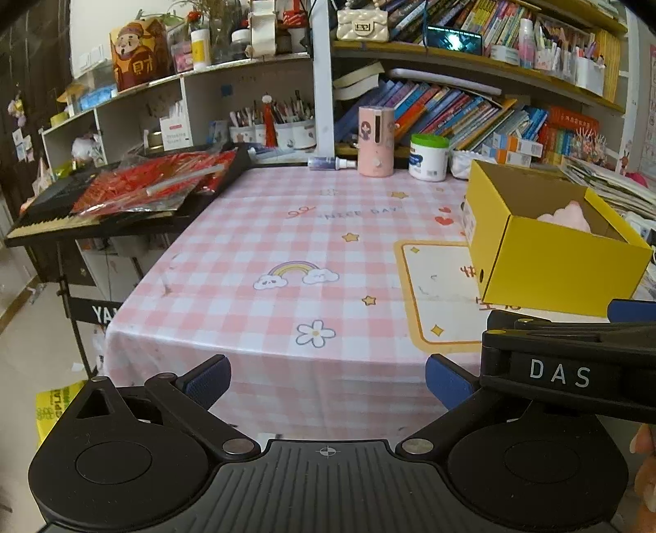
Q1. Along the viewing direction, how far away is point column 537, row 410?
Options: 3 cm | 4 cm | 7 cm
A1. 7 cm

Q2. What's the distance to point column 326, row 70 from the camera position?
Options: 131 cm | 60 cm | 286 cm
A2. 60 cm

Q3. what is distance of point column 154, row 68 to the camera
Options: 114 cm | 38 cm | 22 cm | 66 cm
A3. 66 cm

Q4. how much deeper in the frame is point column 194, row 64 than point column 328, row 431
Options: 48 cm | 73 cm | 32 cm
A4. 32 cm

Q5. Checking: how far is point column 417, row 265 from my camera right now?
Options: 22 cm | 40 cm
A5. 40 cm

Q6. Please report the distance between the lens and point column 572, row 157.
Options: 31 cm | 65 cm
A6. 65 cm

